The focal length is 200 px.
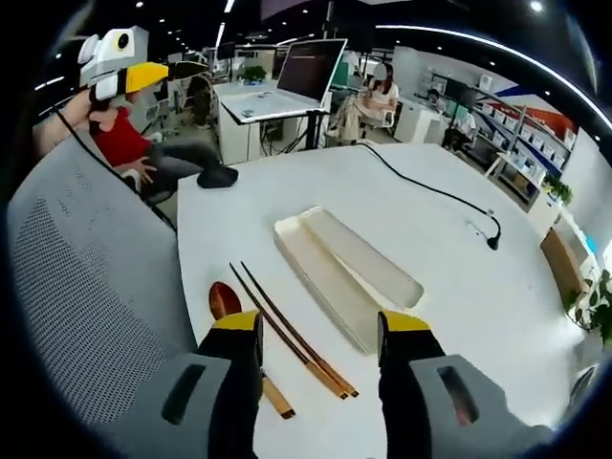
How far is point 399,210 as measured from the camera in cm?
40.9

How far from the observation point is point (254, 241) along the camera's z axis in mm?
308

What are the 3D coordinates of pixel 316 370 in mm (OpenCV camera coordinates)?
(1, 162, 179)

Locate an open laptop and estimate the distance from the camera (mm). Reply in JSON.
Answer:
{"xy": [287, 86], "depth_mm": 656}

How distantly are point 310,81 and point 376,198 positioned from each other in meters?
0.45

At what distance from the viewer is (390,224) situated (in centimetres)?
37.2

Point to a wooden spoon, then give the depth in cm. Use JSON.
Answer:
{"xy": [225, 298], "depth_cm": 21.8}

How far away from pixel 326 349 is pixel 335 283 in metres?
0.09

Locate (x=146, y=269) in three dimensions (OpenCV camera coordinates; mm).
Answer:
(-223, 61, 190)

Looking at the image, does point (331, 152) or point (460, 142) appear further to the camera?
point (460, 142)

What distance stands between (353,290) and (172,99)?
4.54 metres

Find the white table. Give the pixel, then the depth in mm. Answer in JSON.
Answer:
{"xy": [449, 287], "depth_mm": 273}

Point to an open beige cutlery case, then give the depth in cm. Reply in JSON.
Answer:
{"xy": [344, 273], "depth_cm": 27.5}

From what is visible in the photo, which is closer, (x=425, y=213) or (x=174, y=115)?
(x=425, y=213)

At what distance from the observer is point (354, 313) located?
0.768 feet

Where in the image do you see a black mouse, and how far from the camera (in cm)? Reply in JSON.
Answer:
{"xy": [218, 177], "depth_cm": 39.7}

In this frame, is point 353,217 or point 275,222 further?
point 353,217

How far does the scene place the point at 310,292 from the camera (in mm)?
255

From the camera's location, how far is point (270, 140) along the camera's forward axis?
96.70 inches

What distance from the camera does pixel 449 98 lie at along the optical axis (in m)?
2.73

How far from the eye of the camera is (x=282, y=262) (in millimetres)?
286

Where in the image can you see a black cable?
[431, 188]

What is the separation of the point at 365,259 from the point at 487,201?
603 millimetres
